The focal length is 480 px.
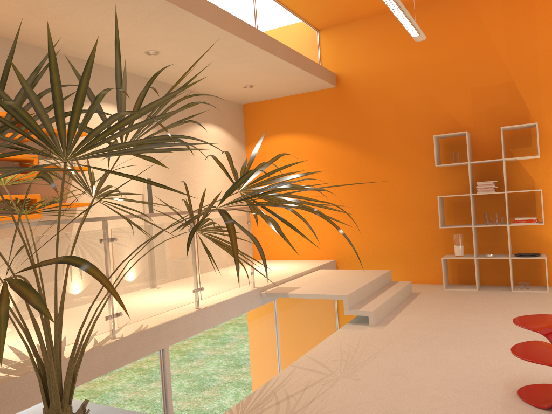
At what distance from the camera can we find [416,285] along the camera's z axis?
21.6 feet

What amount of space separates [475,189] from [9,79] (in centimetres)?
551

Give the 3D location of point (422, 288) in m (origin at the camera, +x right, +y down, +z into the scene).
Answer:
(1.95, 1.09, 6.37)

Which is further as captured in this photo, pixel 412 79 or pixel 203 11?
pixel 412 79

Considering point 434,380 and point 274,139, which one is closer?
point 434,380

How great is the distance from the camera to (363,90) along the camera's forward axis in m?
6.98

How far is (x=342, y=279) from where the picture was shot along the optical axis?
574 cm

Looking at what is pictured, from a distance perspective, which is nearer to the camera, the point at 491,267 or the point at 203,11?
the point at 203,11

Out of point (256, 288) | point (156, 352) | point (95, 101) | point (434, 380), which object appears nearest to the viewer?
point (95, 101)

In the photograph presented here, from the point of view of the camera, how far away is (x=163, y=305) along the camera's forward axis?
3948mm

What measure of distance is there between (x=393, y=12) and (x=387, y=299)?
9.42ft

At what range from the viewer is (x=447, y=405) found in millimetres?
2818

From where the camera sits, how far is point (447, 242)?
21.3 ft

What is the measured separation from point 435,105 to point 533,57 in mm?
1274

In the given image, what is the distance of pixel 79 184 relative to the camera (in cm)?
304

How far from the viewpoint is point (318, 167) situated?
736 cm

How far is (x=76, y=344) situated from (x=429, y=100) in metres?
5.66

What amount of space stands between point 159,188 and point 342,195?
8.90 ft

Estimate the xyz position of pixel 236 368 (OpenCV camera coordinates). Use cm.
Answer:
(-40, 164, 485)

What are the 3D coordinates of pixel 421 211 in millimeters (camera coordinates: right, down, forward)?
(2022, 64, 6652)

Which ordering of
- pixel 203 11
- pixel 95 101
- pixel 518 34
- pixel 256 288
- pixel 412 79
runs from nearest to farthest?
pixel 95 101 < pixel 203 11 < pixel 256 288 < pixel 518 34 < pixel 412 79

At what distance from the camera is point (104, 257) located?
344 cm

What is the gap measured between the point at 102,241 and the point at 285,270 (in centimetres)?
337
